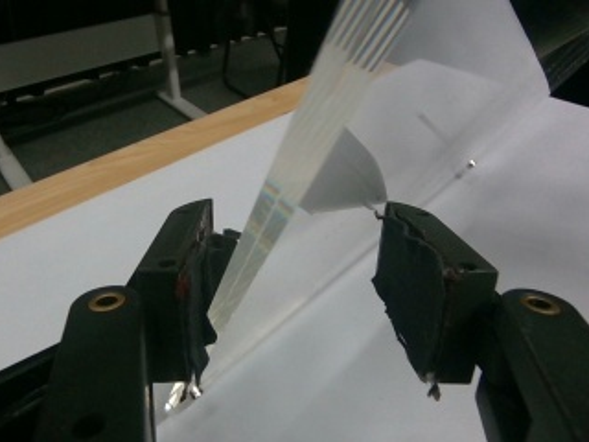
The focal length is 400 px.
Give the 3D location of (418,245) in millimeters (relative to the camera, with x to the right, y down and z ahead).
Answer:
(26, 5, 86)

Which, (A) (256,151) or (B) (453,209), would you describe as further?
(A) (256,151)

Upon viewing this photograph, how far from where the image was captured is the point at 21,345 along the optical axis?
0.22 meters

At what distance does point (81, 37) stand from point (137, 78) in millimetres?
570

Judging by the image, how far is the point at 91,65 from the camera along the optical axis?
1.61 meters

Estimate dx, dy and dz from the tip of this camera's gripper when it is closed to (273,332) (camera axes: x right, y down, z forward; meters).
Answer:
(-0.014, 0.065, 0.128)

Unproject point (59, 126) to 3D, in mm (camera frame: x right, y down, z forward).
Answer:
(-1042, -421, 1685)

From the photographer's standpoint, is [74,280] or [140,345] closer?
[140,345]

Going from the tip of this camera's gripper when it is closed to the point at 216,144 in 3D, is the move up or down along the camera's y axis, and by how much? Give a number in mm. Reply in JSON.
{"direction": "up", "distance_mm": 80}

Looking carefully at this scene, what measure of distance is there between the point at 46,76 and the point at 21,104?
14.92 inches

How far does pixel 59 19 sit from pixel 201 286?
194.2 cm

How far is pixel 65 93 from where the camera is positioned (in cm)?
189.5

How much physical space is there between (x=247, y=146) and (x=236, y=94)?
5.555 ft

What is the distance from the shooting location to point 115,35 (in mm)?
1623

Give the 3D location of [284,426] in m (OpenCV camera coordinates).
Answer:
(-0.005, 0.103, 0.200)

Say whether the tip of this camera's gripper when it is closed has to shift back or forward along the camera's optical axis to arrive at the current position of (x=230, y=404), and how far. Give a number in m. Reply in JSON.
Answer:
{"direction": "forward", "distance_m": 0.094}

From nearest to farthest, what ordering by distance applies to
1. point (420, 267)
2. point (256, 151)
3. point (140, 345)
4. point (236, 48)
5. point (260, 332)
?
point (140, 345), point (420, 267), point (260, 332), point (256, 151), point (236, 48)

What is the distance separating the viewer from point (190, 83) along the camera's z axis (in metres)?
2.07

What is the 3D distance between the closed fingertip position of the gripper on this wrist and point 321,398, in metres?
0.14

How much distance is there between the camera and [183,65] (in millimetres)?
2259

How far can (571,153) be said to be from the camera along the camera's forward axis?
0.42 m

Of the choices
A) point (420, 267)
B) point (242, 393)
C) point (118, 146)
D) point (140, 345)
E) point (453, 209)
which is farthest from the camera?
point (118, 146)

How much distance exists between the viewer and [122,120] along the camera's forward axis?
175.3 cm

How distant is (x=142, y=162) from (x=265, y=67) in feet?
6.70

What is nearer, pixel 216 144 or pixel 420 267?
pixel 420 267

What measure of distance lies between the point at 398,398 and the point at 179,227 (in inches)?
6.92

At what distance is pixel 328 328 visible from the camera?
0.24 m
